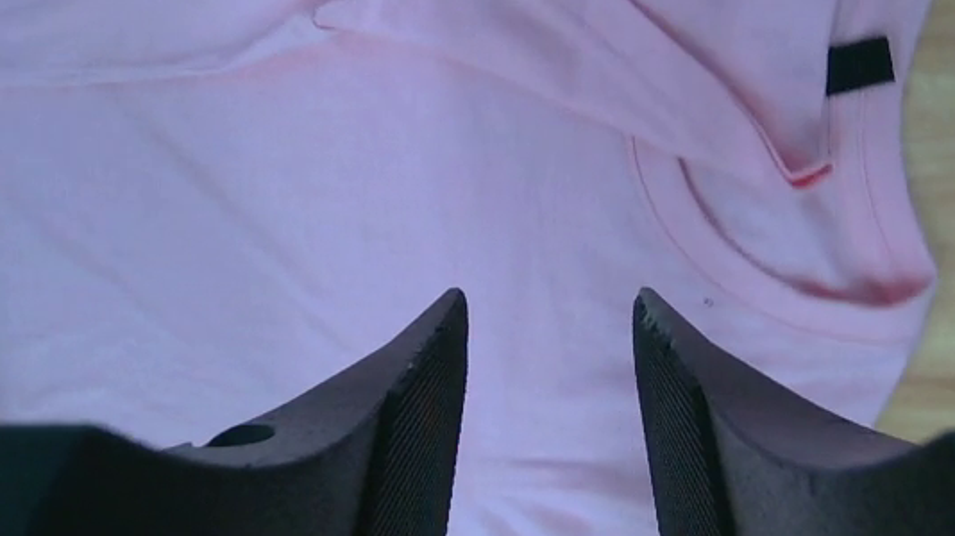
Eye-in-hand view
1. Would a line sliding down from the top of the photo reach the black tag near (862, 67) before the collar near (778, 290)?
yes
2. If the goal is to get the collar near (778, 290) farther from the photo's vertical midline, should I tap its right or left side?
left
